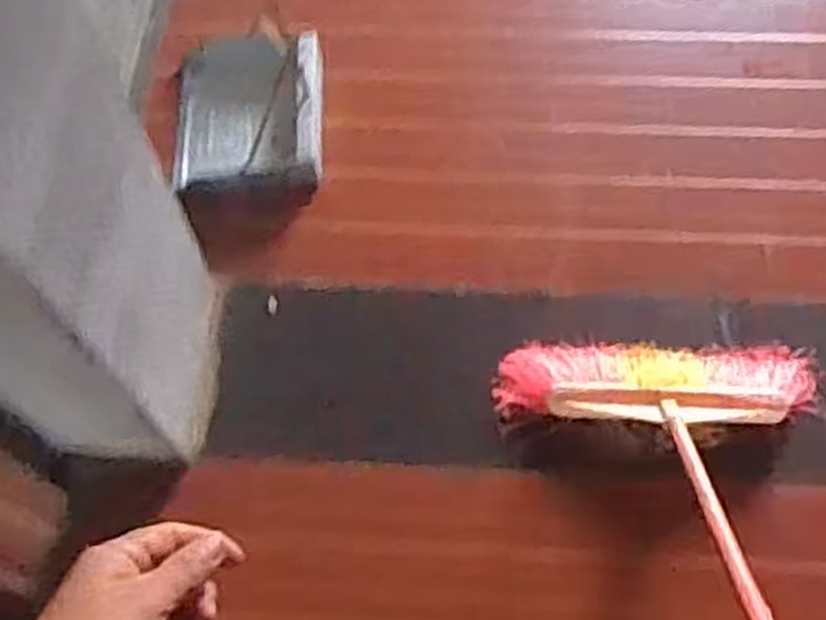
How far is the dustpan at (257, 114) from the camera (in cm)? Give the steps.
Opposite edges: (248, 33), (248, 193)
True span: about 25.4 cm
Span in the image = 193 - 33 = 160 px
Focal length: about 930 px
Distance from the camera = focal length * true span / span in the image = 930 * 25.4 / 160 = 147.6 cm
